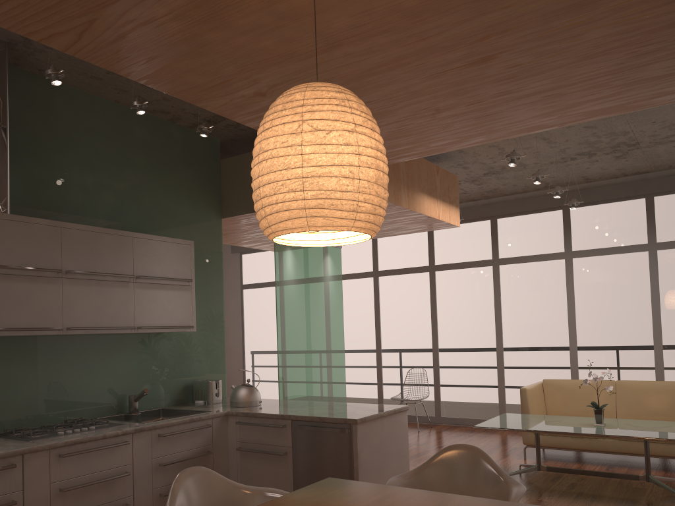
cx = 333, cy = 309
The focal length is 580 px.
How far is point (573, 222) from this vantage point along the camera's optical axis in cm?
799

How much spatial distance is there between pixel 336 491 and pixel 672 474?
15.3 ft

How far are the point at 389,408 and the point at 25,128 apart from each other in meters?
3.28

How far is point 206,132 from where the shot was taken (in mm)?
4236

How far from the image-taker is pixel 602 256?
25.5 feet

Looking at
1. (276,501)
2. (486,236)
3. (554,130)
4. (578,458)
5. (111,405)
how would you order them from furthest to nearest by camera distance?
1. (486,236)
2. (578,458)
3. (554,130)
4. (111,405)
5. (276,501)

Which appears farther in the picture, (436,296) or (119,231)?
(436,296)

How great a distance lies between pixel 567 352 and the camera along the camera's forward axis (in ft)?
26.3

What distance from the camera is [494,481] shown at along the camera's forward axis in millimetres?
2929

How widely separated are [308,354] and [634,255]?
4447mm

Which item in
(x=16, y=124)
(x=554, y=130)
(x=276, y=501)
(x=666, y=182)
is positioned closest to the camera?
(x=276, y=501)

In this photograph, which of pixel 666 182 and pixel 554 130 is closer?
pixel 554 130

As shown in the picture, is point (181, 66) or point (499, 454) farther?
point (499, 454)

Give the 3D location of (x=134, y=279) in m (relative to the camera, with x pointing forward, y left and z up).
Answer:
(4.29, 1.47, 0.22)

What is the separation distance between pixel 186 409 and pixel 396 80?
3.03 m

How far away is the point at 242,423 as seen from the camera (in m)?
4.41

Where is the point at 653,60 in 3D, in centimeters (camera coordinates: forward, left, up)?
(292, -161, 125)

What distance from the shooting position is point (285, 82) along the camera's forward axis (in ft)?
9.94

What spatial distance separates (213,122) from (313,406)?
105 inches

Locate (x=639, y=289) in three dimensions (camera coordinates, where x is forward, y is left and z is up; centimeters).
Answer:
(753, -396, 26)

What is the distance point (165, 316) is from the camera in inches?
178

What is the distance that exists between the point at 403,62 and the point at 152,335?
3.09 m

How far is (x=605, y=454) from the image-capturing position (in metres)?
6.57
